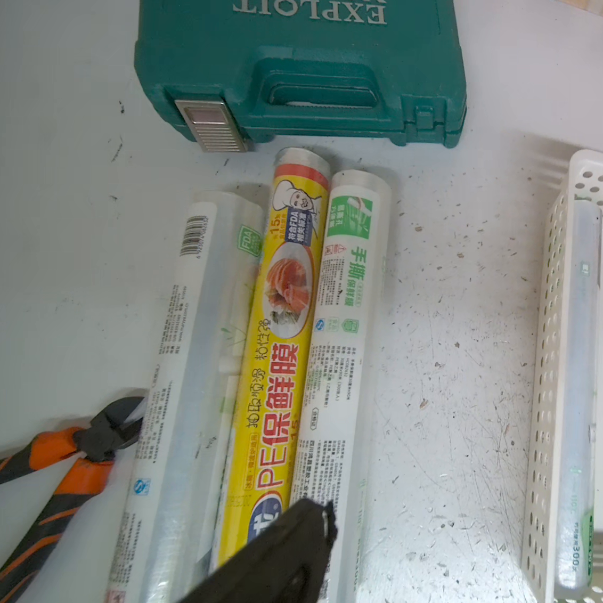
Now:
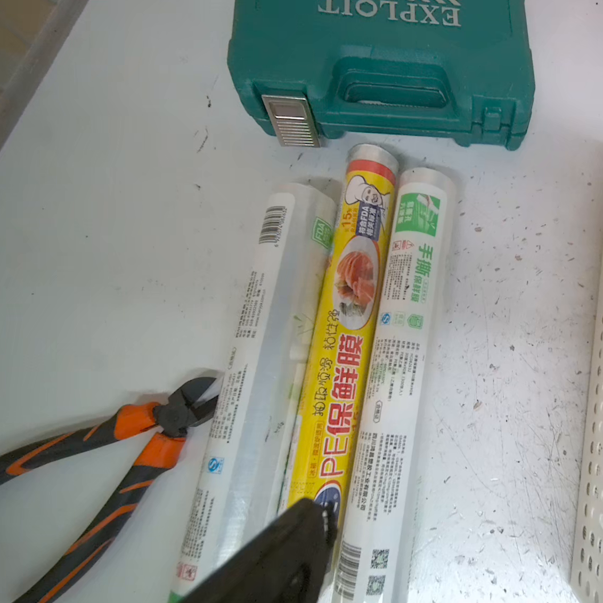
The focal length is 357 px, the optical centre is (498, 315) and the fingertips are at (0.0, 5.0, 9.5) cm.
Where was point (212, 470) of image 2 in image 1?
[138, 492]
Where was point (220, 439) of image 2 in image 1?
[146, 460]
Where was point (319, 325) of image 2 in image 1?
[251, 335]
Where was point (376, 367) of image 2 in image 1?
[312, 374]
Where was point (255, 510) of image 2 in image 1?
[189, 528]
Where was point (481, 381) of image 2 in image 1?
[426, 380]
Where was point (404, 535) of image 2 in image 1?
[347, 539]
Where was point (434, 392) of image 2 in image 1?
[379, 394]
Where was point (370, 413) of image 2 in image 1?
[307, 421]
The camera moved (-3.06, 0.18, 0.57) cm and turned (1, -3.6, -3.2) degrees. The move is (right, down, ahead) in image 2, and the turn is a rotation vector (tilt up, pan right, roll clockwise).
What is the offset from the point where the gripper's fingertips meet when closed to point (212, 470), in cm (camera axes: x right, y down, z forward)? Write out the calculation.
Same point in image 1: (138, 492)
Lens distortion: small
With the camera's turn undone = (138, 492) rotated by (-1, 3.6, 3.2) degrees = (169, 470)
Shift in x = 169 − 212 = -43 px
Pixels from centre = 169 − 498 = -329 px
Depth = (focal length × move right − pixels from centre × move ahead) / shift = (357 × (-3.06) − (-329) × 0.57) / (-43) = (-1092.42 − (-187.53)) / (-43) = -904.89 / (-43) = 21.0 cm
Right of the camera ≈ -16.9 cm
Down from the camera ≈ 8.5 cm
Offset = (right, down, depth) − fingertips = (-16.9, 8.5, 21.0) − (0.0, 5.0, 9.5) = (-16.9, 3.5, 11.5) cm
Would the fingertips close on that exact spot? no
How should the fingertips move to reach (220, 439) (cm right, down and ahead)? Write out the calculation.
Same point in image 1: (146, 460)
Lens distortion: small
With the camera's turn undone = (146, 460) rotated by (-1, 3.6, 3.2) degrees = (179, 440)
Shift in x = 179 − 220 = -41 px
Pixels from centre = 179 − 498 = -319 px
Depth = (focal length × move right − pixels from centre × move ahead) / shift = (357 × (-3.06) − (-319) × 0.57) / (-41) = (-1092.42 − (-181.83)) / (-41) = -910.59 / (-41) = 22.2 cm
Right of the camera ≈ -17.4 cm
Down from the camera ≈ 7.2 cm
Offset = (right, down, depth) − fingertips = (-17.4, 7.2, 22.2) − (0.0, 5.0, 9.5) = (-17.4, 2.2, 12.7) cm
Would the fingertips close on that exact spot? no
